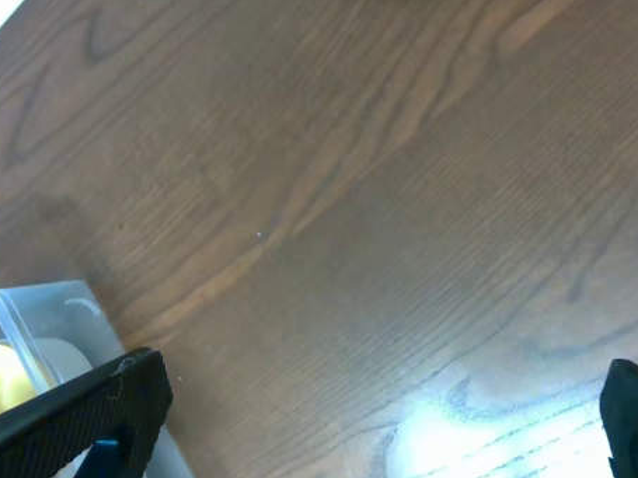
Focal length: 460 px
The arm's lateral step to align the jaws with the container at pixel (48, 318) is 29 centimeters left.
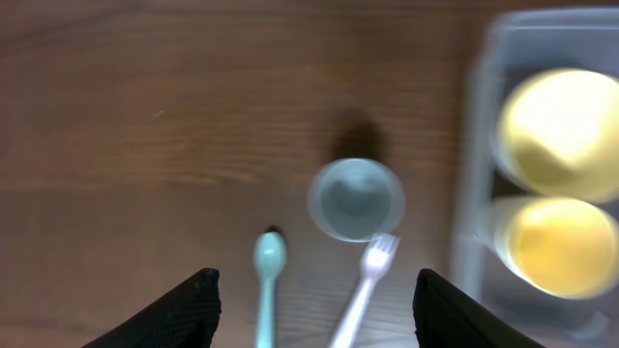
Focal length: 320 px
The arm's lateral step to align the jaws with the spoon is 5 centimeters left.
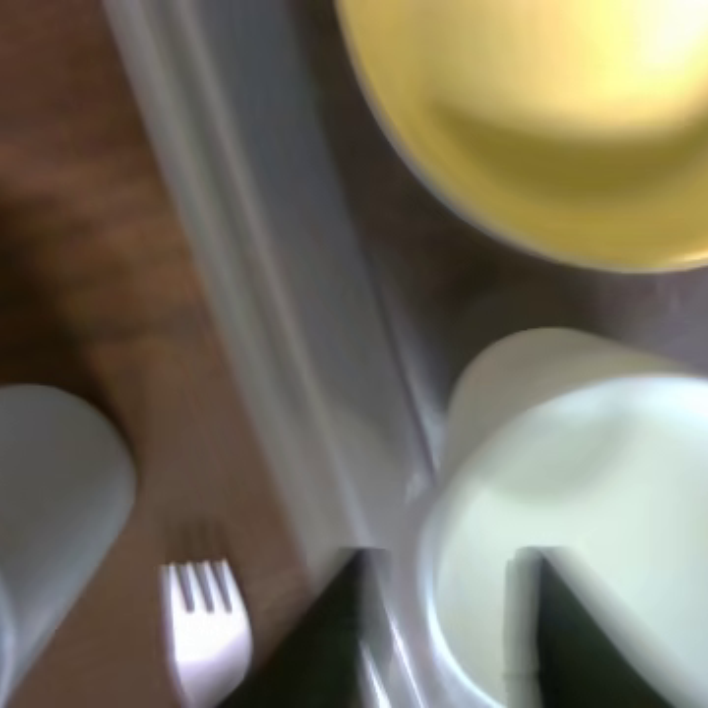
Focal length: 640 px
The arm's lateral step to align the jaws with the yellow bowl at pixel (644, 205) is 5 centimeters right.
